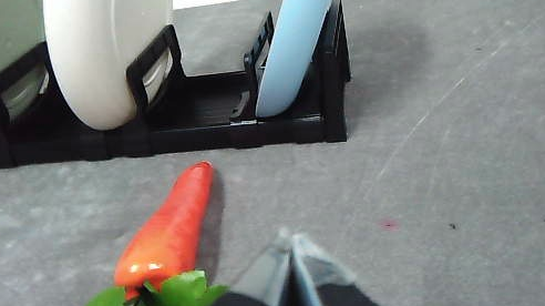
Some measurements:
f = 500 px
- To grab the carrot, should the gripper move toward the right or left side of the image?
= left
- If the robot's rightward approach in the camera view was meant to end in line with the carrot, which error did it make, stopped short or overshot?
= overshot
